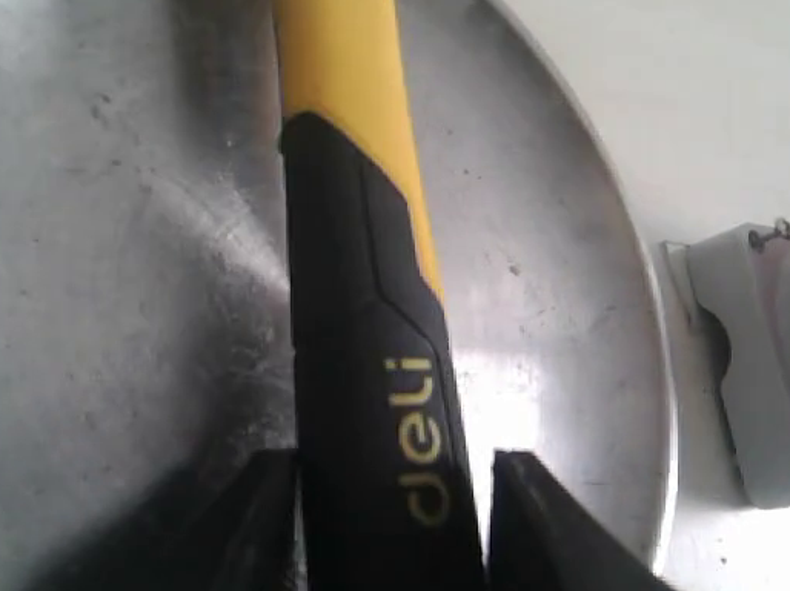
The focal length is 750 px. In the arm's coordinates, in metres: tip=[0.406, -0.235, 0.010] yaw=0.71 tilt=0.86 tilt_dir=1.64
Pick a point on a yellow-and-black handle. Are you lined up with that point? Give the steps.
Yellow-and-black handle: pixel (392, 544)
Spot straight below the gripper: (402, 505)
Error right in the picture: about -0.010 m
Error up in the picture: about -0.006 m
Picture right, in the arm's axes = (cos(yaw), sin(yaw)) = (cos(0.71), sin(0.71)) = (0.758, 0.652)
Picture up, in the arm's axes = (-sin(yaw), cos(yaw)) = (-0.652, 0.758)
Move = error right * picture right + error up * picture up = -0.010 * (0.758, 0.652) + (-0.006) * (-0.652, 0.758) = (-0.004, -0.011) m
New position = tip + move = (0.406, -0.235) + (-0.004, -0.011) = (0.402, -0.246) m
Distance to move = sqrt((-0.004)^2 + (-0.011)^2) = 0.012 m
Lined up (within 0.02 m)? 0.012 < 0.02, so yes
